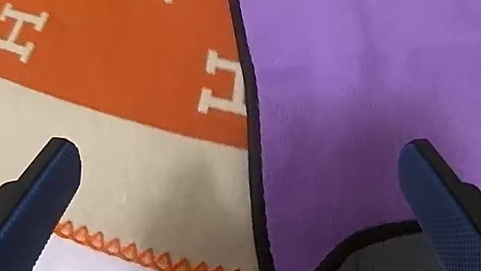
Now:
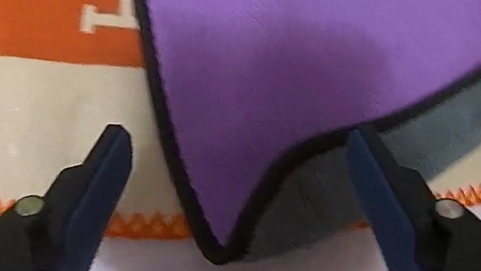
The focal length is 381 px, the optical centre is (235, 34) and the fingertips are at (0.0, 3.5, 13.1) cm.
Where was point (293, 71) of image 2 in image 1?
[370, 167]
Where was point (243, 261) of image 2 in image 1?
out of view
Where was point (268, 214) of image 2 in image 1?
out of view
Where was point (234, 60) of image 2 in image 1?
[321, 152]
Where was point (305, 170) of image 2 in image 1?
[364, 253]
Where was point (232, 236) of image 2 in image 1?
out of view
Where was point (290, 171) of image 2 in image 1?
[353, 251]
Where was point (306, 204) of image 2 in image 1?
out of view
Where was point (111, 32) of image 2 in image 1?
[222, 115]
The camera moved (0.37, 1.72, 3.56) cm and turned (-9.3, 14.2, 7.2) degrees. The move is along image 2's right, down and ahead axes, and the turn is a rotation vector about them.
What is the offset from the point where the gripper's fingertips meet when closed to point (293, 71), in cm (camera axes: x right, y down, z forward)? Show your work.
Same point in image 1: (370, 167)
Lens distortion: too large to triangulate
Depth by eye ≈ 19.0 cm
Right of the camera = (x − centre x) × depth / focal length = (293 − 235) × 19.0 / 381 = 2.9 cm
Down from the camera = (y − centre y) × depth / focal length = (71 − 34) × 19.0 / 381 = 1.8 cm
Offset = (right, down, depth) − fingertips = (2.9, 1.8, 19.0) − (0.0, 3.5, 13.1) = (2.9, -1.7, 5.9) cm
Would the fingertips close on that exact spot? no
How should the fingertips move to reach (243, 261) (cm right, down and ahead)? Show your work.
Same point in image 1: out of view, so can't triangulate
Depth by eye ≈ 12.3 cm
Right of the camera ≈ 0.3 cm
Down from the camera ≈ 8.4 cm
Offset = (right, down, depth) − fingertips = (0.3, 8.4, 12.3) − (0.0, 3.5, 13.1) = (0.3, 4.9, -0.8) cm
Would the fingertips close on that exact spot? no
